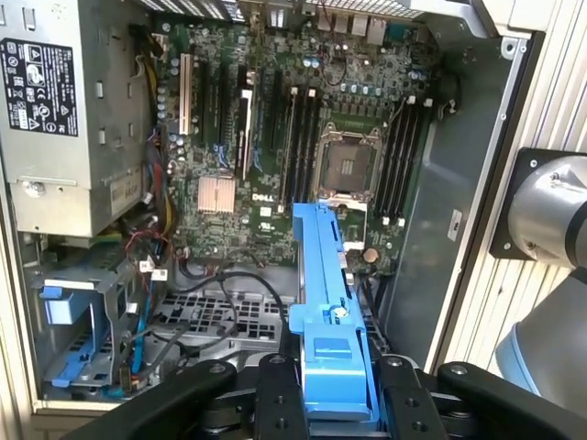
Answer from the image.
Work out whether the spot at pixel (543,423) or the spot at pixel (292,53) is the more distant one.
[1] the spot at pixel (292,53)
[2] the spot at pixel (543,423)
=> [1]
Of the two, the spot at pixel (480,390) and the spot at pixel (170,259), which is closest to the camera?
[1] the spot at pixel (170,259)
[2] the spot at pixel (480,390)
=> [2]
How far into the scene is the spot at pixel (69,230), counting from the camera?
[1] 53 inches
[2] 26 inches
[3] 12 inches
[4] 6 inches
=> [3]
